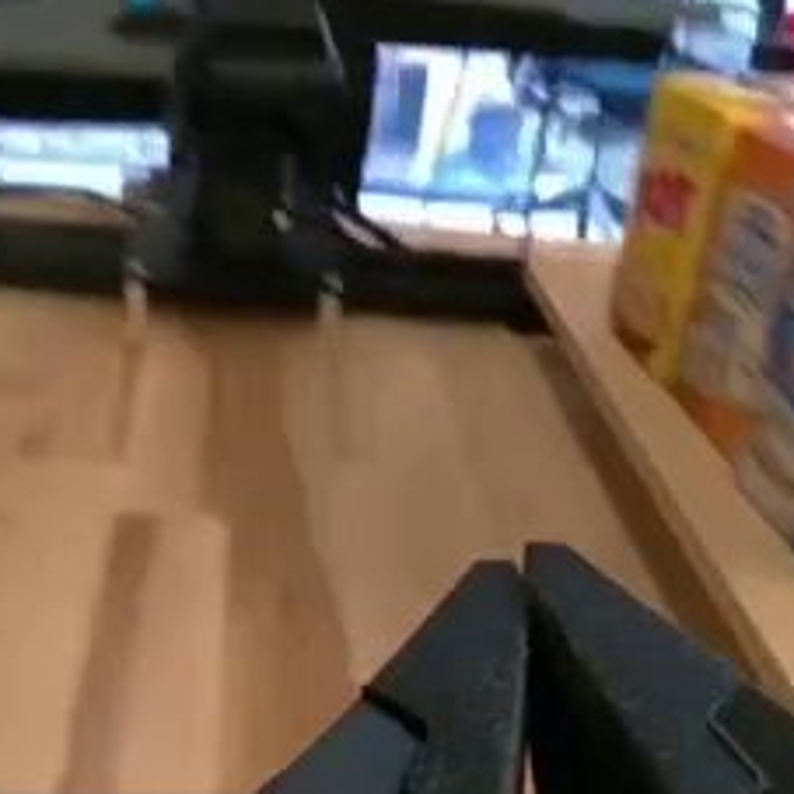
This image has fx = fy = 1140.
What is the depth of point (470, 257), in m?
0.698
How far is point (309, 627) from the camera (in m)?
0.395
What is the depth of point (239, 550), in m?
0.432
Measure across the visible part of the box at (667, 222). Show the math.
True size ≈ 13.0 cm
Endpoints: (624, 341), (721, 79)
Size in pixels = √((721 - 624)² + (341 - 79)²) = 279 px
